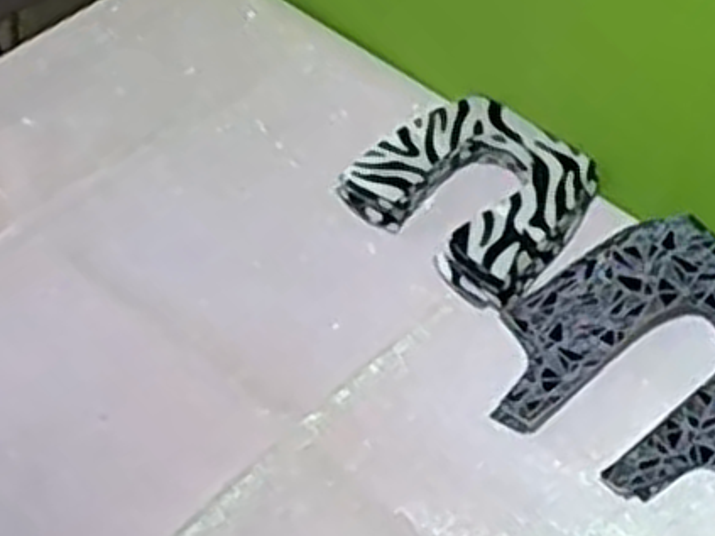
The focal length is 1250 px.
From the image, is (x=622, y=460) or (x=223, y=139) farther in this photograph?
(x=223, y=139)

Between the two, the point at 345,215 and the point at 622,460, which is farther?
the point at 345,215

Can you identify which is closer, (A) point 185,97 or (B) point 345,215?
(B) point 345,215

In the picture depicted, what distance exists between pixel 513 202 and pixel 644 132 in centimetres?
10.3

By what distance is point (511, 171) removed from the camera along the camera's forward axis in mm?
885

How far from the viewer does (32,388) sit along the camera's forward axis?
82.9cm

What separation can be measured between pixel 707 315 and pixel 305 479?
0.907 feet

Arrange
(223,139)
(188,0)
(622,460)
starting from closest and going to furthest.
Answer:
1. (622,460)
2. (223,139)
3. (188,0)

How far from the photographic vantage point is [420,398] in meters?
0.795

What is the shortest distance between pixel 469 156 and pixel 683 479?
29.2cm

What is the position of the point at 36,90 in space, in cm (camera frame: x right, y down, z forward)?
(-24.8, -13.8, 100.7)

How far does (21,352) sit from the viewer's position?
848mm

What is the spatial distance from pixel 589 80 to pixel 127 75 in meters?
0.375

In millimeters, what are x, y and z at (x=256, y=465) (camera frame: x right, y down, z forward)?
(-60, 120, 772)

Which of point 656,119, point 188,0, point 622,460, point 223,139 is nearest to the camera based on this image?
point 622,460

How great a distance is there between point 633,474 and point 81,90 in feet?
1.743

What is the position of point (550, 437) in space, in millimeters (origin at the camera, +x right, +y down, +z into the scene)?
(118, 103, 760)

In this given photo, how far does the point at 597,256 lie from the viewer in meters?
0.825

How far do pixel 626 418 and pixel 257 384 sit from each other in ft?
0.769

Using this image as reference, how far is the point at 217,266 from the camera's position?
2.856 ft

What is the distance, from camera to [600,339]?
2.605 feet

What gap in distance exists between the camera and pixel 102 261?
2.915ft

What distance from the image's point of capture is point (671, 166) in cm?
84.5
